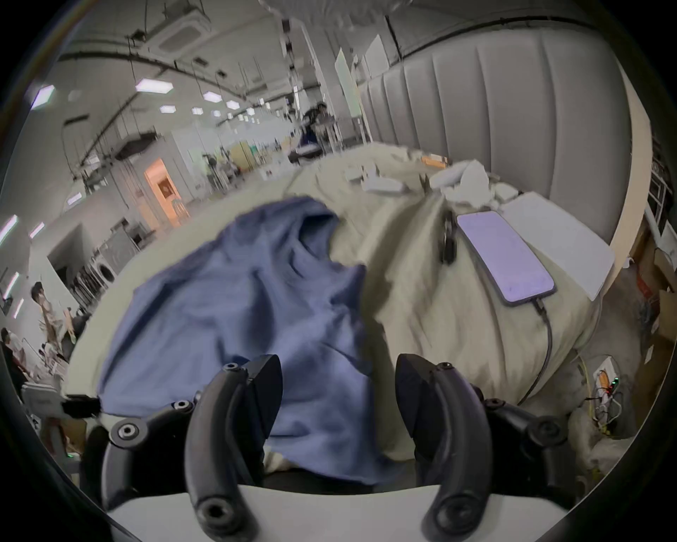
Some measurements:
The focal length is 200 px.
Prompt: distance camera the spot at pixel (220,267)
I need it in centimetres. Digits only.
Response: 29.3

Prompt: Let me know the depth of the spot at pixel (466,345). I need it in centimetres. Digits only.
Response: 13.4

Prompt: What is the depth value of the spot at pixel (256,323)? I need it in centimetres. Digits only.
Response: 19.8

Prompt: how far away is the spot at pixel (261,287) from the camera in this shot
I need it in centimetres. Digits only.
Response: 23.1

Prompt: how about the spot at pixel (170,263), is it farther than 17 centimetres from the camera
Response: Yes.

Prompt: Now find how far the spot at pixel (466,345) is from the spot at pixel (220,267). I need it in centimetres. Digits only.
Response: 34.4

